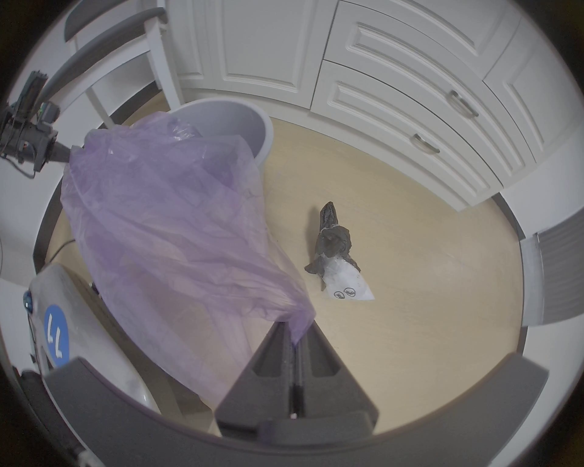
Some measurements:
Estimate depth: point (346, 204). Tell me briefly.
=> The camera sees point (346, 204) at a depth of 0.440m.
Estimate depth: point (423, 302). Tell me briefly.
=> The camera sees point (423, 302) at a depth of 0.372m.
Estimate depth: point (349, 113). Tell me briefly.
=> The camera sees point (349, 113) at a depth of 0.410m.
Estimate depth: point (406, 221). Tell me briefly.
=> The camera sees point (406, 221) at a depth of 0.454m.
